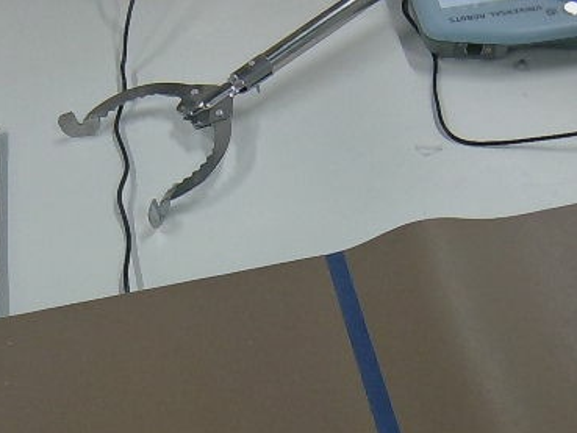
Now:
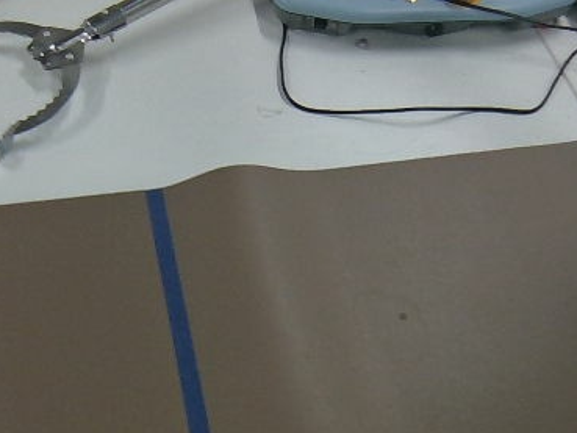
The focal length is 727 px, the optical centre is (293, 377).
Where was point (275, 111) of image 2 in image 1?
[435, 148]
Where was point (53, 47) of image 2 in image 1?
[202, 105]
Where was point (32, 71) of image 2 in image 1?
[182, 131]
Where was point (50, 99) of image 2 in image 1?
[203, 158]
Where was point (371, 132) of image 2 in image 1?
[543, 160]
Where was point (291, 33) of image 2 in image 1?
[442, 62]
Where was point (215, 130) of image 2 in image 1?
[373, 175]
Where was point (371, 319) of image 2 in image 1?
out of view
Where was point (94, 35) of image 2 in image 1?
[242, 87]
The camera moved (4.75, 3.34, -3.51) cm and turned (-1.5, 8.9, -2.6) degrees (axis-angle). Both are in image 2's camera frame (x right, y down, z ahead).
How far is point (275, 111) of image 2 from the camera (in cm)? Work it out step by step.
Same point in image 1: (435, 148)
Lens distortion: small
Corrected for the turn = (435, 148) rotated by (1.5, -8.9, 2.6) degrees = (332, 136)
Shift in x = 332 - 275 = 57 px
Pixels from centre = 332 - 293 = 39 px
Depth = (focal length * move right - pixels from centre * move ahead) / shift = (727 * 4.75 - 39 * (-3.51)) / 57 = (3453.25 - (-136.89)) / 57 = 3590.14 / 57 = 63.0 cm
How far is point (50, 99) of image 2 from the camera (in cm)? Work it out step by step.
Same point in image 1: (203, 158)
Lens distortion: small
Corrected for the turn = (203, 158) rotated by (1.5, -8.9, 2.6) degrees = (95, 123)
Shift in x = 95 - 50 = 45 px
Pixels from centre = 95 - 293 = -198 px
Depth = (focal length * move right - pixels from centre * move ahead) / shift = (727 * 4.75 - (-198) * (-3.51)) / 45 = (3453.25 - 694.98) / 45 = 2758.27 / 45 = 61.3 cm
